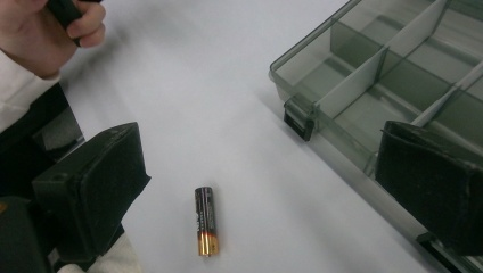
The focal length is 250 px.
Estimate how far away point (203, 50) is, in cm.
27.2
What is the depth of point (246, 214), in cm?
18.8
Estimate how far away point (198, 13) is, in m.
0.302
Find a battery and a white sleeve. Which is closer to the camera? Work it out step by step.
Battery: at (203, 192), depth ≈ 19.1 cm
White sleeve: at (22, 87), depth ≈ 25.3 cm
Compare the depths: 19.1 < 25.3
Answer: battery
